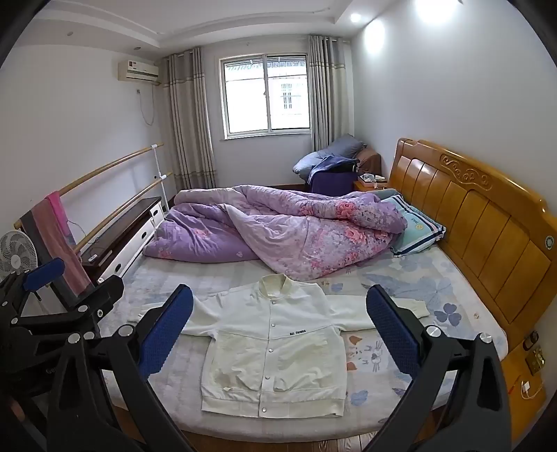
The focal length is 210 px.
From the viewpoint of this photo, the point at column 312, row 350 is 0.69 meters away.
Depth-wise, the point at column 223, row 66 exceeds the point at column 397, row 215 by 1.73 meters.
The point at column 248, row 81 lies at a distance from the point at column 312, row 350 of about 3.73 meters.
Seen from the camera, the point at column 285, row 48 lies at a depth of 2.59 meters.
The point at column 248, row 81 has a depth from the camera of 2.98 meters.
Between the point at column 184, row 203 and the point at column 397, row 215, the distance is 1.58 meters.
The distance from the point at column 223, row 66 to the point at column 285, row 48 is 1.08 meters.
